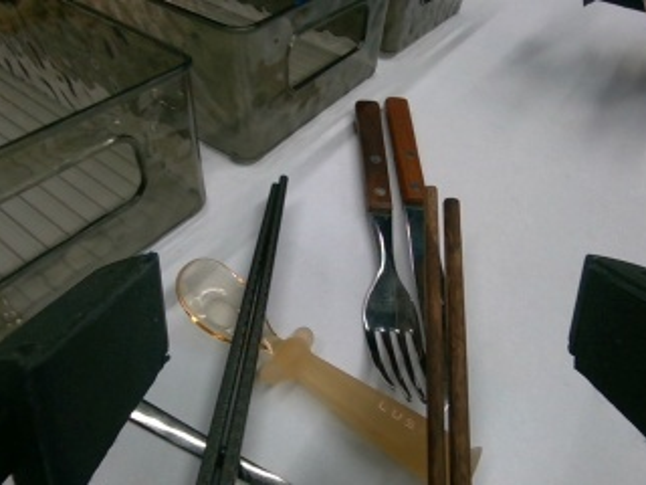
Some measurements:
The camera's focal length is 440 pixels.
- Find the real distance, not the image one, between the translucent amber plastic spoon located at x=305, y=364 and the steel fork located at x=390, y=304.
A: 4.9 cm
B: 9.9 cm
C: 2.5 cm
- A
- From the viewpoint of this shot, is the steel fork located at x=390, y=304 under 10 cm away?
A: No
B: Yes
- A
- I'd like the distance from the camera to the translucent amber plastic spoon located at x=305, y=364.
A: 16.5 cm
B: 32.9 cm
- A
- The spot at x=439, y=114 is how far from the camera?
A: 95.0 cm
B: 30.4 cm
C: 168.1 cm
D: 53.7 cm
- B
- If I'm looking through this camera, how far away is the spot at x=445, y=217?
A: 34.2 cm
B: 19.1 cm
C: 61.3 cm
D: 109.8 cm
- B
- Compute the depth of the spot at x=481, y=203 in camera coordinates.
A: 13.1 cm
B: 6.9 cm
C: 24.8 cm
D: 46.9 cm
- C
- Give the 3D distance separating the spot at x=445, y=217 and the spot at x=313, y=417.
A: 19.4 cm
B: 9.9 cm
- B
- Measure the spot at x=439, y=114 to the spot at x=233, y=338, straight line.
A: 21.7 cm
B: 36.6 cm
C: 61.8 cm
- A
